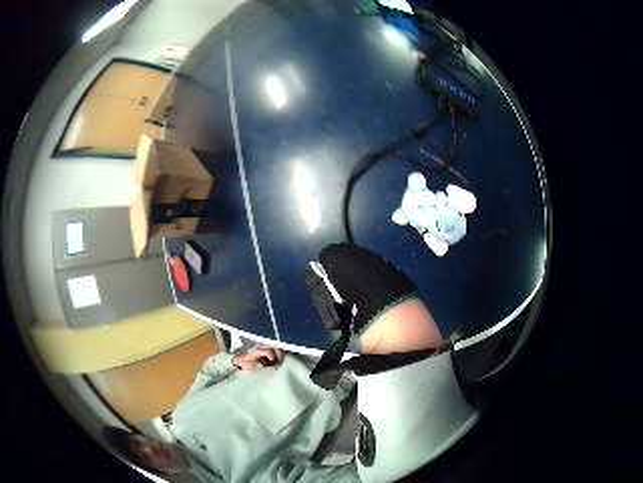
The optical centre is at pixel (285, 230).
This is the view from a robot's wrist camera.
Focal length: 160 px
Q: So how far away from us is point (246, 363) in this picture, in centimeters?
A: 35.8 cm
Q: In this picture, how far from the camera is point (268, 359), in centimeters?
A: 35.7 cm
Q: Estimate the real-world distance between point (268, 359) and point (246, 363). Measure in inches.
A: 2.8 in
